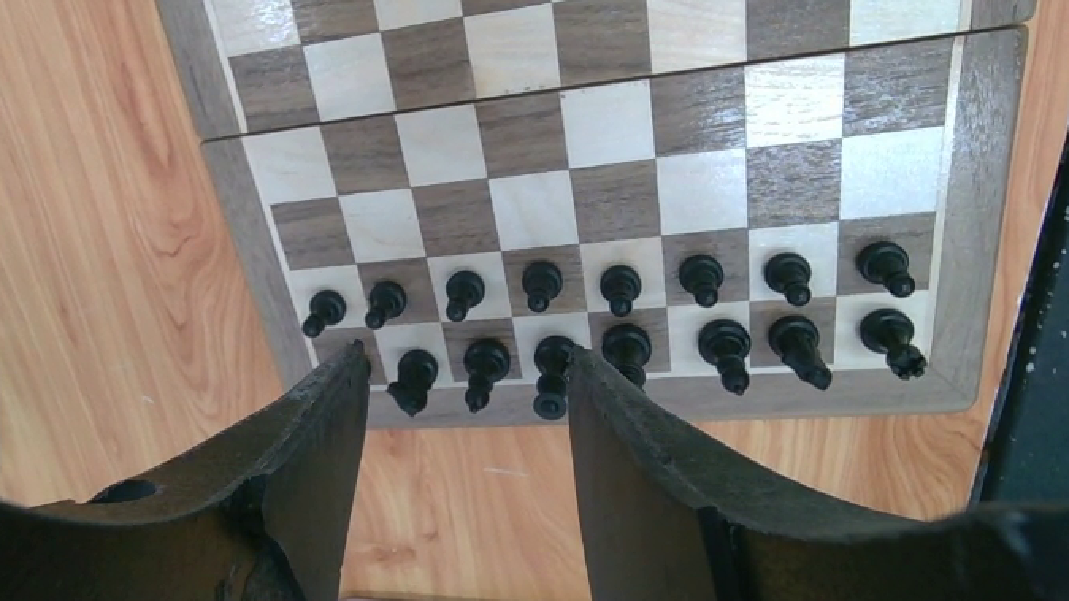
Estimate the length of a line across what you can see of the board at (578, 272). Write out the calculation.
Physical span: about 28.4 cm
Edges: (264, 315), (999, 216)
Span in pixels = sqrt((999 - 264)^2 + (315 - 216)^2) = 742 px
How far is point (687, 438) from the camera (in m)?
0.095
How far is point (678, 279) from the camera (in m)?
0.262
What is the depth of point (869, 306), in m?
0.252
